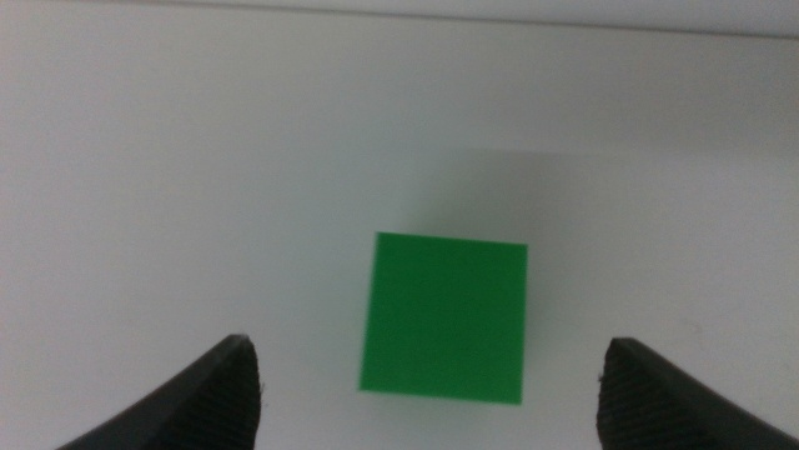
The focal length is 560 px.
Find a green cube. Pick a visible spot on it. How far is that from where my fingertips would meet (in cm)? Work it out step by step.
Where the fingertips would meet: at (426, 380), depth ≈ 11.9 cm
Green cube: at (446, 318), depth ≈ 17.8 cm
Forward = object depth − fingertip depth = 17.8 − 11.9 = 5.9 cm
Right of the fingertips ≈ 1.0 cm
Down from the fingertips ≈ -0.4 cm
Total distance = √(forward² + right² + down²) = √(5.9² + 1.0² + (-0.4)²) = 6.0 cm
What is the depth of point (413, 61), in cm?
25.7
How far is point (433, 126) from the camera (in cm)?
24.8
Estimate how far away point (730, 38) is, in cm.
26.0
